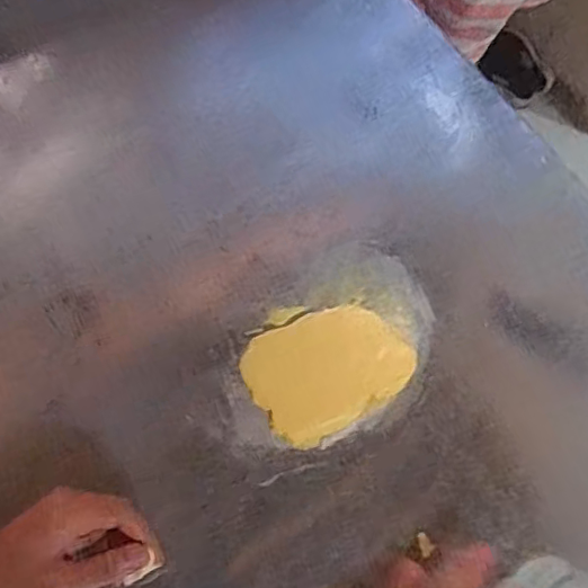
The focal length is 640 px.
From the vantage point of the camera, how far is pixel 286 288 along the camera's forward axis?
23.31 inches

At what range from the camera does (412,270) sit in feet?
2.004

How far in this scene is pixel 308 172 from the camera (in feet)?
2.109

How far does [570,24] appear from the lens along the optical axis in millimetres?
1719

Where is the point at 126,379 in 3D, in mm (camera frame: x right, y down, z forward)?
(-143, 73, 544)

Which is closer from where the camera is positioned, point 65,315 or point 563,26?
point 65,315

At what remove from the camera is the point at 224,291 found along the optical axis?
1.924 feet

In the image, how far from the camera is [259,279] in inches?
23.39

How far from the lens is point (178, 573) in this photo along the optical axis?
0.506m

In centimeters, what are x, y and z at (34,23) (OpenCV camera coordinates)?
(-30.7, -32.0, 73.8)

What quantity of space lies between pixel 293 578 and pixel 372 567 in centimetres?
6.2

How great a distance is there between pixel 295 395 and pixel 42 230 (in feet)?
0.933

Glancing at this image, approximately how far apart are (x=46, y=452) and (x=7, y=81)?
1.367ft

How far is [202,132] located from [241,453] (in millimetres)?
328

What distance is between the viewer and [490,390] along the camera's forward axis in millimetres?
583

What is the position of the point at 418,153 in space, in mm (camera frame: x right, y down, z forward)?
(129, -146, 662)

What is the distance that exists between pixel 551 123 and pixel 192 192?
1.631 m

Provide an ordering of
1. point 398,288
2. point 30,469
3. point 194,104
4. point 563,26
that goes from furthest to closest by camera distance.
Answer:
point 563,26
point 194,104
point 398,288
point 30,469

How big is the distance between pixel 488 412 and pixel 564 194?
0.243m

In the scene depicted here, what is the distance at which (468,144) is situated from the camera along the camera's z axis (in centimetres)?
67.3

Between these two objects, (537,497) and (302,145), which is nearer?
(537,497)

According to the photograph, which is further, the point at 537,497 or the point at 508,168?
the point at 508,168

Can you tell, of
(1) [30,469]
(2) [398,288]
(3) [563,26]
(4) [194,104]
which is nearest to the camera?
(1) [30,469]
